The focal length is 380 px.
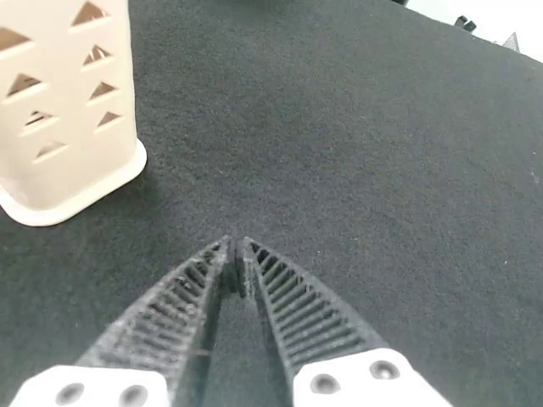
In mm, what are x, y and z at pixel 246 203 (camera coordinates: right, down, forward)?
(-11, 3, 215)

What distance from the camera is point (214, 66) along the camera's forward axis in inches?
10.79

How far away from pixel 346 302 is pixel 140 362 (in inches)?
5.18

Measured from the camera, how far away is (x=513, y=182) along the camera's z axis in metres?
0.273

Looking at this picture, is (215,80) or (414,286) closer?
(414,286)

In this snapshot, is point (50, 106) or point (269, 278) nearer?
point (269, 278)

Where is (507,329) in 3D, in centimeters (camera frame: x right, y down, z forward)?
(12.9, 7.0, 20.6)

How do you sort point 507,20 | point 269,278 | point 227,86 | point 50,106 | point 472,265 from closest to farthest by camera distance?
point 269,278 → point 50,106 → point 472,265 → point 227,86 → point 507,20

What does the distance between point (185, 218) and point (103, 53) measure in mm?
87

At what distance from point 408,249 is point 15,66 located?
7.96 inches

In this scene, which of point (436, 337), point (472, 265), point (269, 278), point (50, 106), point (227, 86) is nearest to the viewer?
point (269, 278)

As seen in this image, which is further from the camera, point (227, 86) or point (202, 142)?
point (227, 86)

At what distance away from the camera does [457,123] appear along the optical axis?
11.70 inches

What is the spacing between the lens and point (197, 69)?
268mm

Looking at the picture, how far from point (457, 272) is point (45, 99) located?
0.219 metres

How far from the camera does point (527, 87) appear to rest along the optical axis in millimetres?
351

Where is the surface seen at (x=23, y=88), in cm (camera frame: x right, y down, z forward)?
(-8.4, -3.8, 13.3)

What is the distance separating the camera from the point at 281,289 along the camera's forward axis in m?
0.110

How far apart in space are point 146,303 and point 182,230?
9.9cm

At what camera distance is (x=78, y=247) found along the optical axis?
0.597 ft

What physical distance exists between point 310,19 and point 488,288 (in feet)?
0.823

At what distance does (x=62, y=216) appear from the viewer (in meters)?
0.186

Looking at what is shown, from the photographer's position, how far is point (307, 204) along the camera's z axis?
0.735ft
